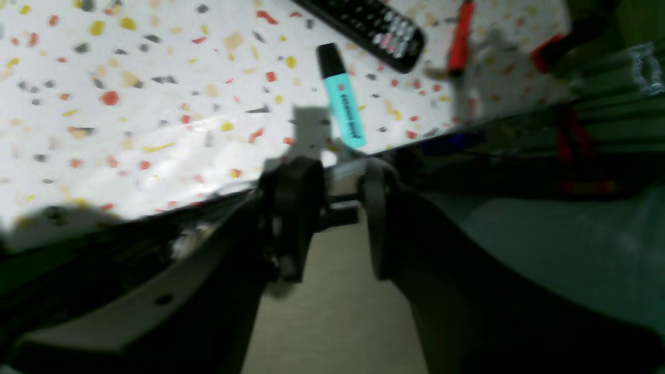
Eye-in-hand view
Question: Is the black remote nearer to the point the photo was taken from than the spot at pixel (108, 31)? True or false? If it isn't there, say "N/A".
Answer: False.

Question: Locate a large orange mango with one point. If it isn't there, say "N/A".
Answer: N/A

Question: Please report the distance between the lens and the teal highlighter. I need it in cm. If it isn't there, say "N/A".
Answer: Seen from the camera, the teal highlighter lies at a depth of 28.7 cm.

